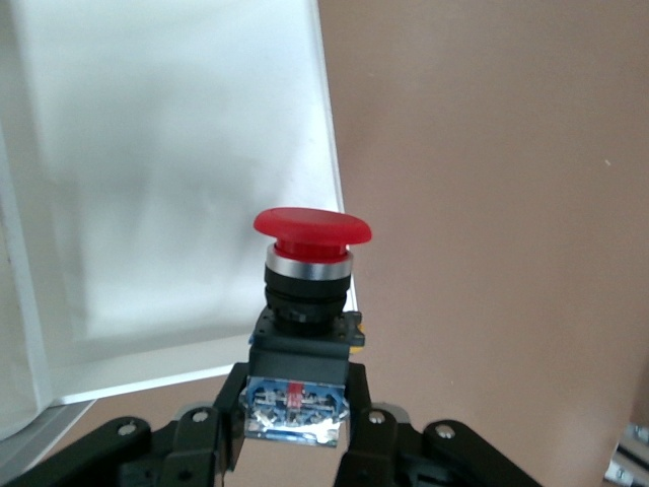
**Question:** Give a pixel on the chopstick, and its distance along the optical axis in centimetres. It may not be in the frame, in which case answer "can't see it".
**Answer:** can't see it

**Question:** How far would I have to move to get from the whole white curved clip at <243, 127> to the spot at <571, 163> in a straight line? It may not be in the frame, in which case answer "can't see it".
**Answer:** can't see it

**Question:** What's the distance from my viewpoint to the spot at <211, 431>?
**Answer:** 11.0 cm

